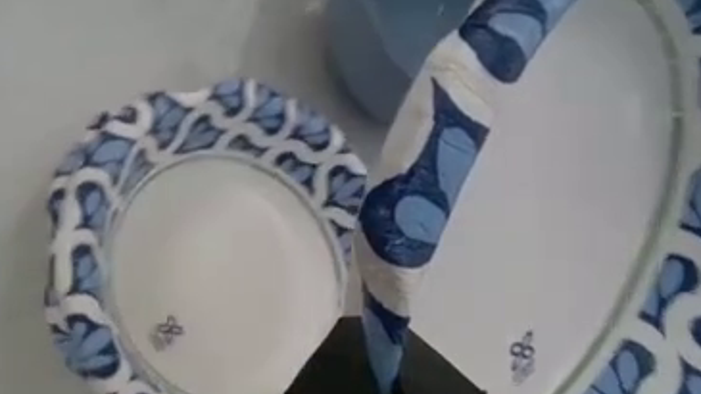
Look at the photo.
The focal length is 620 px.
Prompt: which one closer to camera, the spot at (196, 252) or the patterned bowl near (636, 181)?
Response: patterned bowl near (636, 181)

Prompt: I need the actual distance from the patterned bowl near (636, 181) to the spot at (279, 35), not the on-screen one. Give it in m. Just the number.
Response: 0.33

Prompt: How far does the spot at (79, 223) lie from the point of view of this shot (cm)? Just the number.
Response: 23

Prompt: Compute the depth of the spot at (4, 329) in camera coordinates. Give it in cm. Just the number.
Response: 27

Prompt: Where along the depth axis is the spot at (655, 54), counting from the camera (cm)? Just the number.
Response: 19

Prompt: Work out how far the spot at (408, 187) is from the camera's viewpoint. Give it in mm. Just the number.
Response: 84

